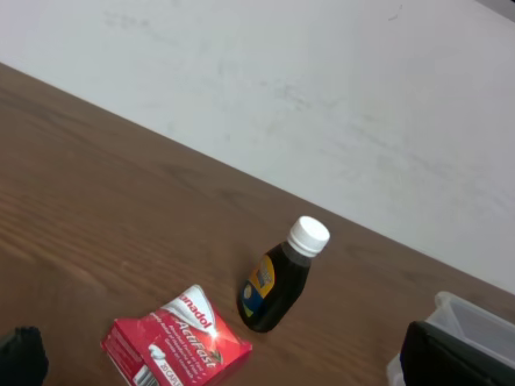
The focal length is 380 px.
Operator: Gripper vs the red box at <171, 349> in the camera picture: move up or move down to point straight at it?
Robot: down
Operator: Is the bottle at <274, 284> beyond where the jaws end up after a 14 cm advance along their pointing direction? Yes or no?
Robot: Yes.
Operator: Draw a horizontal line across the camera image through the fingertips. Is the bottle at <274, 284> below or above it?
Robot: Above.
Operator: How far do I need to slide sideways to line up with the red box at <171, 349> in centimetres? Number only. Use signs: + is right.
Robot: -2.8
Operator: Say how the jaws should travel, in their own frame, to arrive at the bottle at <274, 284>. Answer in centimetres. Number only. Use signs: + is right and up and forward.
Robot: +5.2, -12.6, +19.1
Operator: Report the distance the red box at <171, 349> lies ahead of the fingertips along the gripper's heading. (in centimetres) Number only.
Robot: 11.4
